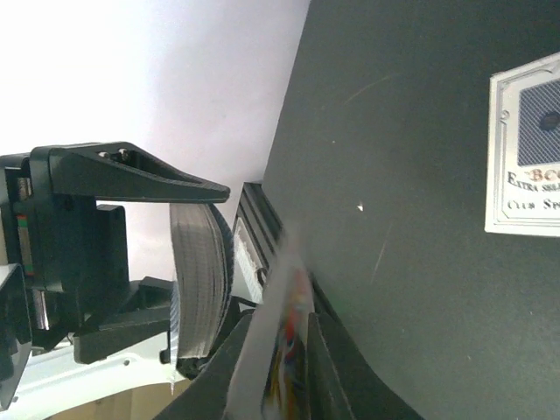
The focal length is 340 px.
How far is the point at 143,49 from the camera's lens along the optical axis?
481 mm

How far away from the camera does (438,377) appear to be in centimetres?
23.5

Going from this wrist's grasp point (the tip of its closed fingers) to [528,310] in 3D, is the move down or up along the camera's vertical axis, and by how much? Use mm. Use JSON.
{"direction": "down", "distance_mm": 21}

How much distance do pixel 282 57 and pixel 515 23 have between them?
1.291 feet

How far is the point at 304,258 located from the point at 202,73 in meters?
0.323

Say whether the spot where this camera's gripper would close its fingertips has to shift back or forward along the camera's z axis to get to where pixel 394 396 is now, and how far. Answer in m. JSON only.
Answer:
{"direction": "back", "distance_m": 0.042}

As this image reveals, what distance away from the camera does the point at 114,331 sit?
0.177 metres

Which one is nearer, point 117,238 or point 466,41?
point 117,238

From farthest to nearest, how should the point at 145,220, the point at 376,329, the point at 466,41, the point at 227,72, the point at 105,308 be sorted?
the point at 145,220
the point at 227,72
the point at 376,329
the point at 466,41
the point at 105,308

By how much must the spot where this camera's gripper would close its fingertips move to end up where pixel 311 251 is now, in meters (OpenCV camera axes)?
(0.039, 0.015, 0.316)

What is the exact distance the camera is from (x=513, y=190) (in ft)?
0.583

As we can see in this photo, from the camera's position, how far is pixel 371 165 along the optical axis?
1.038 feet

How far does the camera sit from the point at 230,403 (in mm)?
53

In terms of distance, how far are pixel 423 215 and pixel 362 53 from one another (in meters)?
0.181

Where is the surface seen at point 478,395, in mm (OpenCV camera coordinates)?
(124, 113, 208)

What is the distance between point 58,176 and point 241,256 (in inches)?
19.41

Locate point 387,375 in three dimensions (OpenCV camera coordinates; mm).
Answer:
(92, 136, 281)

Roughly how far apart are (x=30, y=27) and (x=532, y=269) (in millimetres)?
579

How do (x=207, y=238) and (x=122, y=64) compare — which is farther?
(x=122, y=64)

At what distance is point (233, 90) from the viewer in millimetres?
551

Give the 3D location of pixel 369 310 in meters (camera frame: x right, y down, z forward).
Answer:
(0.084, 0.089, 0.307)

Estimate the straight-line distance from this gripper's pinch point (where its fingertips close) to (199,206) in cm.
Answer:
8.9

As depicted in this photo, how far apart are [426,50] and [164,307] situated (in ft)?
0.860

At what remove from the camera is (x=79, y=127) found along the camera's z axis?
0.512 meters

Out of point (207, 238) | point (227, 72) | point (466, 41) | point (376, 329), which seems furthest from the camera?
point (227, 72)

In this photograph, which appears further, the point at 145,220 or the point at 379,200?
the point at 145,220

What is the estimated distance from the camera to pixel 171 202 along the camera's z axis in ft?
0.544
